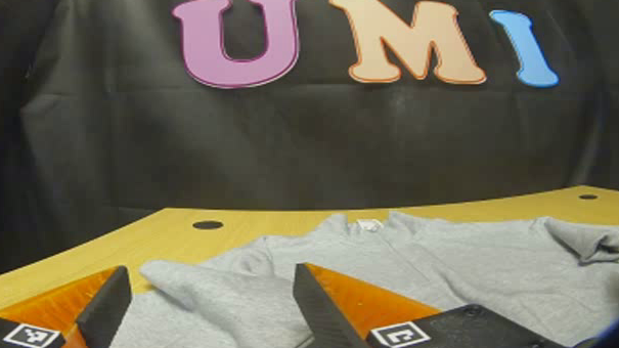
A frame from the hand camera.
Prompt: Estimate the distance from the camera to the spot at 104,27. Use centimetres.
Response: Approximately 61.4cm

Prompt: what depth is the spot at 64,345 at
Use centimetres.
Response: Approximately 6.4cm

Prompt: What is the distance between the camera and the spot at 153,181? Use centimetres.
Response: Approximately 69.8cm

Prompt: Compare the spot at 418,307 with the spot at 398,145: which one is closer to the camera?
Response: The spot at 418,307

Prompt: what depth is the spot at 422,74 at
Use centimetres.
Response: Approximately 71.5cm

